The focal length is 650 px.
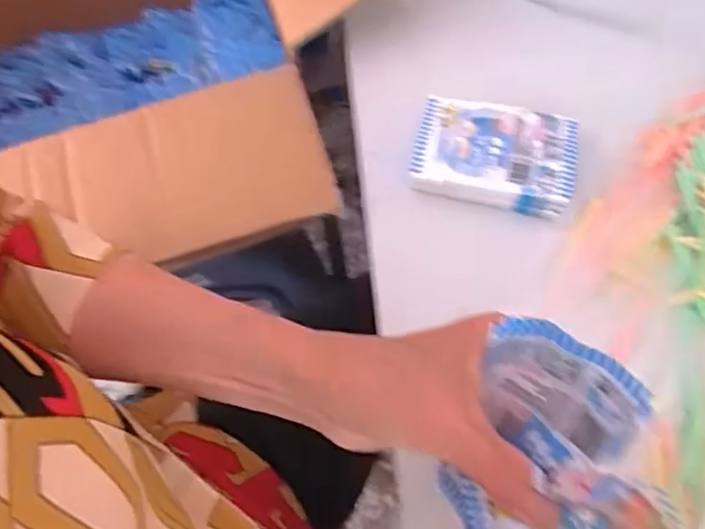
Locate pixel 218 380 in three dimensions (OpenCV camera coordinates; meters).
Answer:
(-0.062, 0.055, 0.314)

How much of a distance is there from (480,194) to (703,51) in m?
0.199

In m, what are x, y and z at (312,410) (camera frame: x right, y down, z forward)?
(-0.017, 0.064, 0.284)

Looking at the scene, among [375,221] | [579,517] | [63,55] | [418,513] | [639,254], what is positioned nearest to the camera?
[579,517]

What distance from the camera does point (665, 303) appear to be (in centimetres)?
39.0

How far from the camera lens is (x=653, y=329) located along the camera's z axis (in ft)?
1.267

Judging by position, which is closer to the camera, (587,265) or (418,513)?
(418,513)

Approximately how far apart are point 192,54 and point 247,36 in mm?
64

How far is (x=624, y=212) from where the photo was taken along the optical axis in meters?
0.416

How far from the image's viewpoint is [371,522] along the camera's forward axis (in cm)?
98.9

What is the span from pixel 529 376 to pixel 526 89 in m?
0.318

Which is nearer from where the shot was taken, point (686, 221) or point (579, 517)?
point (579, 517)

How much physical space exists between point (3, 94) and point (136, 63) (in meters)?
0.135

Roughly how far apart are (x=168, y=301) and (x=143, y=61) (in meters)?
0.480

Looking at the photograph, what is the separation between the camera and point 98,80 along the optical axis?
28.20 inches

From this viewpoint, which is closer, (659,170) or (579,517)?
(579,517)

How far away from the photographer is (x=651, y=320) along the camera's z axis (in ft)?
1.273

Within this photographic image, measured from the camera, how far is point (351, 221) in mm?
1159

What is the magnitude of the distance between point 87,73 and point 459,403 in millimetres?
614

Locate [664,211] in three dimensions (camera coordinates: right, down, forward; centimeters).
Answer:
(20.7, -3.5, 41.0)

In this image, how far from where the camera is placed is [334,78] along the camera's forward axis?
3.665 feet

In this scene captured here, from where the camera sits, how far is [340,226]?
1162 millimetres

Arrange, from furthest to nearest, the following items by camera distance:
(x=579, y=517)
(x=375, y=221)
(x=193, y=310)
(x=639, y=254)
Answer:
(x=375, y=221) → (x=639, y=254) → (x=193, y=310) → (x=579, y=517)
